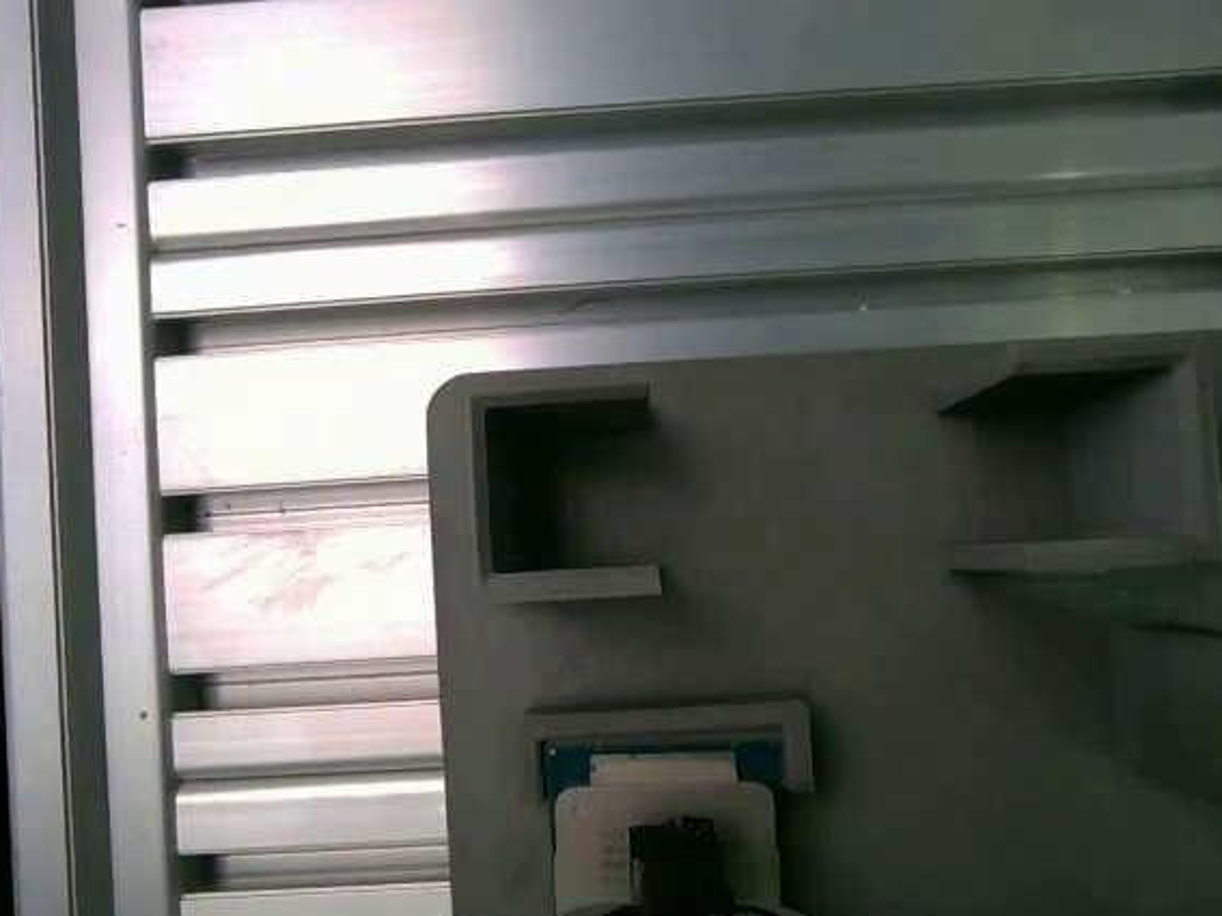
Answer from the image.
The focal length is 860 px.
the grey moulded holder tray seen at 1085,447 est. width: 0.049 metres
the grey moulded holder tray seen at 1085,447 depth: 0.171 metres
